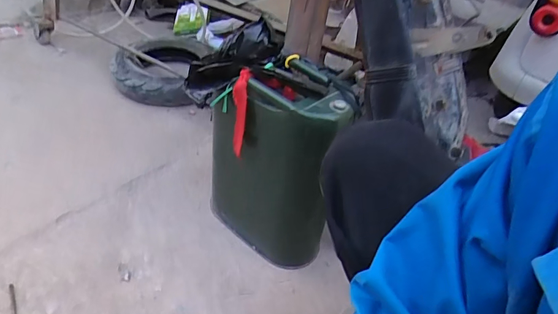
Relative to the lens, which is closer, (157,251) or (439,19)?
(157,251)

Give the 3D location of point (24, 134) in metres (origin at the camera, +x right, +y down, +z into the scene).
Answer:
(-0.610, -0.055, 1.000)

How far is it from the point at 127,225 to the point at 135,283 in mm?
135

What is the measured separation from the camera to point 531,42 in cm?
109.4

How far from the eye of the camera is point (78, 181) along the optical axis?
37.20 inches

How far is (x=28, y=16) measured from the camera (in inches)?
59.09

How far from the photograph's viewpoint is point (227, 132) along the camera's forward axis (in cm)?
71.8

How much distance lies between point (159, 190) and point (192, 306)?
1.005 feet

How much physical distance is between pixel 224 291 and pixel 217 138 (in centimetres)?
28.6

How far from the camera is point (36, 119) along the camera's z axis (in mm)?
1043

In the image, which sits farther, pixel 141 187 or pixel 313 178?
pixel 141 187

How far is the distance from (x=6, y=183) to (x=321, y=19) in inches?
30.60

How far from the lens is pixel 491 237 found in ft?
0.981

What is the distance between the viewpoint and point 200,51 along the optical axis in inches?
55.21

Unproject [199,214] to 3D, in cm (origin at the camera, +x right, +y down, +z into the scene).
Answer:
(-17.4, 12.5, 91.2)

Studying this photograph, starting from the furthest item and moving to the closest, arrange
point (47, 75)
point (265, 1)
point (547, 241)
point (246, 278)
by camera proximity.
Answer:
point (265, 1), point (47, 75), point (246, 278), point (547, 241)

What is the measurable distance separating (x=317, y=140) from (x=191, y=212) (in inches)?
16.18

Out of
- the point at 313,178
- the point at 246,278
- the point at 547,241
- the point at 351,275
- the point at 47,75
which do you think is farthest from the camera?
the point at 47,75

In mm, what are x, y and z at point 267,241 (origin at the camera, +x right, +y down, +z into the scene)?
(-23, 169, 827)

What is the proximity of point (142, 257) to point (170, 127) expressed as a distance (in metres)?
0.449

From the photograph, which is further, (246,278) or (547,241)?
(246,278)

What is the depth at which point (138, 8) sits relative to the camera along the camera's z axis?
5.800ft

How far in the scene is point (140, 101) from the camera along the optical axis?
1224mm
